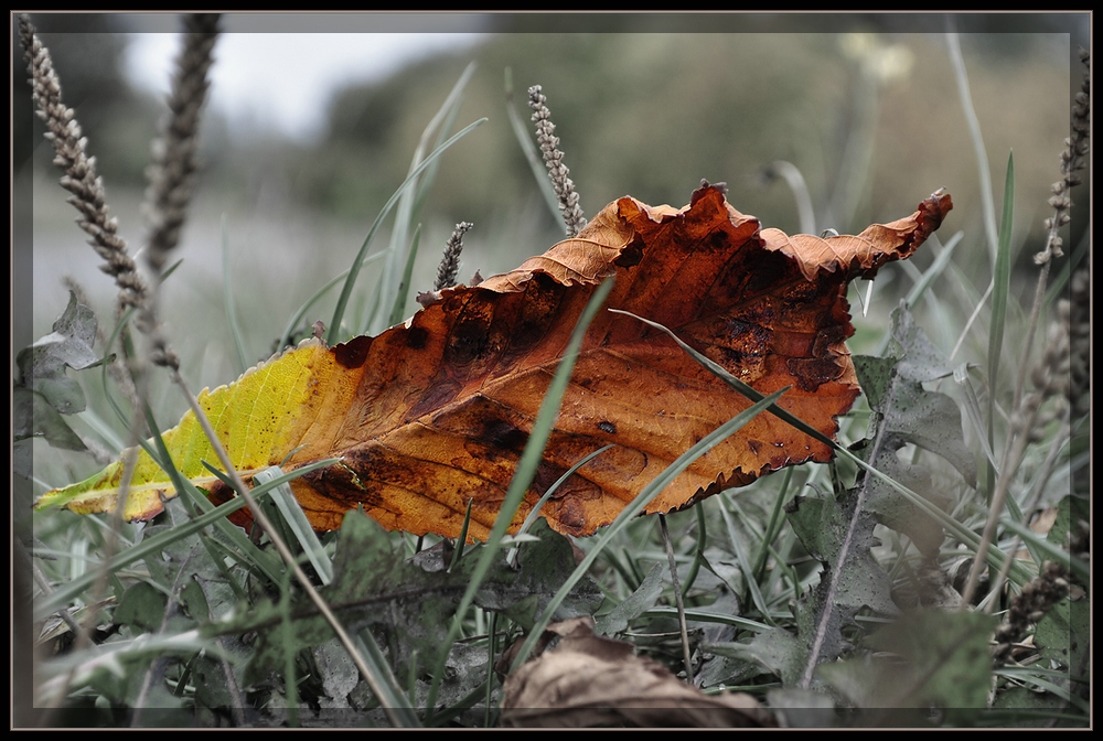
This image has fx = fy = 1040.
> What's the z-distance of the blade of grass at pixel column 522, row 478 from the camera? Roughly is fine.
136 mm
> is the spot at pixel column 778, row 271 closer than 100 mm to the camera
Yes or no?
no
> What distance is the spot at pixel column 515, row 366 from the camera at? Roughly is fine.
177 mm
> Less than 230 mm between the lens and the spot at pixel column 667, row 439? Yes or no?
yes
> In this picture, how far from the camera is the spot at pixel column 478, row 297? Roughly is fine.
173 mm
